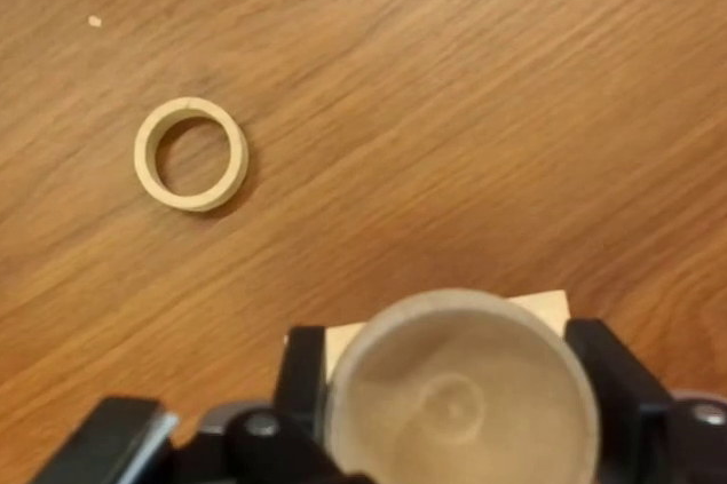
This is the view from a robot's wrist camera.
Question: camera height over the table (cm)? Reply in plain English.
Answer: It's 30.6 centimeters up.

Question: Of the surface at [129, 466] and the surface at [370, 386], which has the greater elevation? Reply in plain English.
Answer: The surface at [129, 466] is higher.

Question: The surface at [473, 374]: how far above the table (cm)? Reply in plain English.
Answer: Its height is 13.6 centimeters.

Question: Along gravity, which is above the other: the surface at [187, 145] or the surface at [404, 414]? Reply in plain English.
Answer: It's the surface at [404, 414].

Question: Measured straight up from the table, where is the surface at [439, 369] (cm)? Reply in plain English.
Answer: Its height is 13.5 centimeters.

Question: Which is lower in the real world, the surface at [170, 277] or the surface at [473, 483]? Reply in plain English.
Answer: It's the surface at [170, 277].

